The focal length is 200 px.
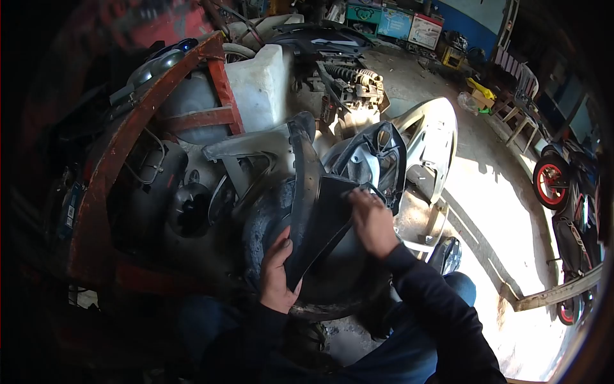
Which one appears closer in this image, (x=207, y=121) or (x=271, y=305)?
(x=271, y=305)

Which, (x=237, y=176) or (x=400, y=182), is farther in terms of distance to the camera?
(x=400, y=182)

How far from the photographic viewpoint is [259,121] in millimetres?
912

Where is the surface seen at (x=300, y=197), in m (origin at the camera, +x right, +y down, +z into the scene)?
(-0.019, -0.002, 0.377)

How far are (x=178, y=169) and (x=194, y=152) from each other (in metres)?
0.282

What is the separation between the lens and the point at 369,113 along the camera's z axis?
0.697m

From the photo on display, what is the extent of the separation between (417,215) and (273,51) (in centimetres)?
104.3

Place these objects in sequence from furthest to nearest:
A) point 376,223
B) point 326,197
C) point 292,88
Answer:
1. point 292,88
2. point 326,197
3. point 376,223

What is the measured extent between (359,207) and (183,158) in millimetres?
840

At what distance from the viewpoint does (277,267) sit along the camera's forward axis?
0.300m

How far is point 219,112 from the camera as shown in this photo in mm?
741

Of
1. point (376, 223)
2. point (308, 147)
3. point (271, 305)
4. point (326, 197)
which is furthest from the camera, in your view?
point (308, 147)

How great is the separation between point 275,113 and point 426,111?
0.680 metres

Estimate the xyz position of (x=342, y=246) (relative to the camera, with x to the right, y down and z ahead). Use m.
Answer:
(0.097, 0.149, 0.588)

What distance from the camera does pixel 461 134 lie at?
1138 mm

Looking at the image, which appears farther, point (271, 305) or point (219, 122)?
point (219, 122)

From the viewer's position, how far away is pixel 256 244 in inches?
23.09

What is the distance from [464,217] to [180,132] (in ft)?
5.511

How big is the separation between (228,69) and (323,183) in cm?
65.8

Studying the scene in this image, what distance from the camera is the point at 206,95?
2.419 feet

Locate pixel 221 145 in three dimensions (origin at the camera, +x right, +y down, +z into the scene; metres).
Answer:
(-0.343, -0.201, 0.682)

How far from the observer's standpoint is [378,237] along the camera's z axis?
332mm

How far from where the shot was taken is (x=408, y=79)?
1.401m
